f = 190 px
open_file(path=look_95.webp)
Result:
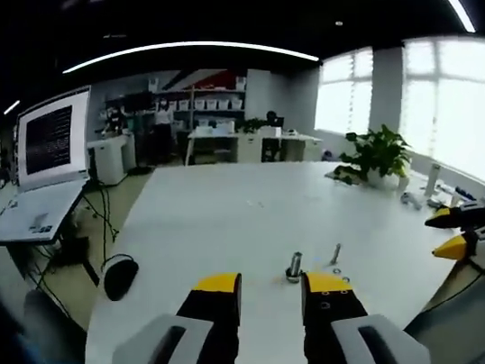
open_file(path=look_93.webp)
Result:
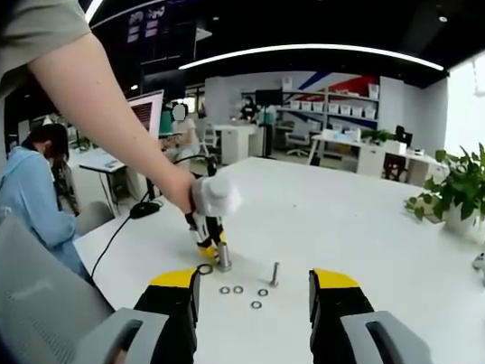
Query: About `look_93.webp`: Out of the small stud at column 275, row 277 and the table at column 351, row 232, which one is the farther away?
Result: the table
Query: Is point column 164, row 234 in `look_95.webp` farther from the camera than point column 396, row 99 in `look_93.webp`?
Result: no
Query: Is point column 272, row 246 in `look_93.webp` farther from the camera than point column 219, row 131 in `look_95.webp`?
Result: no
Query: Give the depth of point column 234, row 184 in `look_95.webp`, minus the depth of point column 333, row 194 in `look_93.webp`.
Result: 15 cm
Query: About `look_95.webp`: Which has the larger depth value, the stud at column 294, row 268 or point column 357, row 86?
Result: point column 357, row 86
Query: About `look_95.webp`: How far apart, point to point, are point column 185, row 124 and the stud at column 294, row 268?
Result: 518 cm
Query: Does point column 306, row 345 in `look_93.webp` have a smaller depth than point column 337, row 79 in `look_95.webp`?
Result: yes
